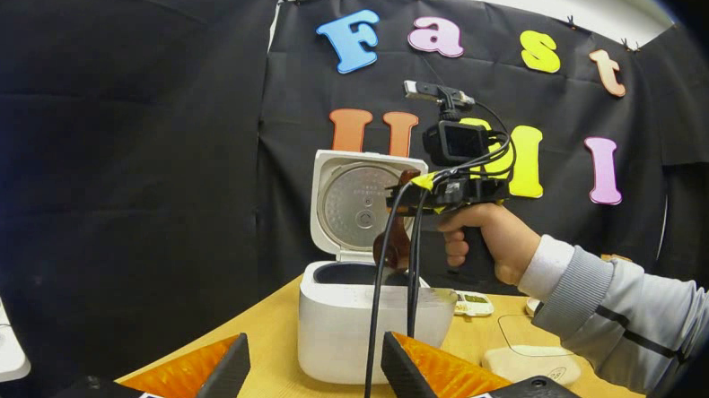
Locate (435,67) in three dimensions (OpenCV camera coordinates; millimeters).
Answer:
(312, -558, 943)

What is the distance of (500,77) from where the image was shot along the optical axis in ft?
2.935

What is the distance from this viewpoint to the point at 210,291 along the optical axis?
80.3 cm

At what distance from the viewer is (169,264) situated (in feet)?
2.233

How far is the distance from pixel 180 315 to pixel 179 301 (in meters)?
0.057

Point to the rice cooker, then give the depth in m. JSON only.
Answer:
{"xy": [336, 324], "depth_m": 0.306}

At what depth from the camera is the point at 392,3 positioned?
965mm

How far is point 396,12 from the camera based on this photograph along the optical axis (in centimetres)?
96.4

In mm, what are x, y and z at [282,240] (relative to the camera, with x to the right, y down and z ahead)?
(-257, 169, 991)

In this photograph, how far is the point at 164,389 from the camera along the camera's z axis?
2.55 inches

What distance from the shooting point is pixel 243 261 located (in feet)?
3.062

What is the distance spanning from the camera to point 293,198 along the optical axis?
99.0 cm

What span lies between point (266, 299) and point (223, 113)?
0.670m

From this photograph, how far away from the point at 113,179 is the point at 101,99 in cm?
24.3

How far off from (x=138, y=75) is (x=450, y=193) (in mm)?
809

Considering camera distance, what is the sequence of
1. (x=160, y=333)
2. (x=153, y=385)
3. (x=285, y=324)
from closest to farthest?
(x=153, y=385) → (x=285, y=324) → (x=160, y=333)

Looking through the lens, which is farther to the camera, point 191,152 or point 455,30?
point 455,30

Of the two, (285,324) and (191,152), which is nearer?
(285,324)
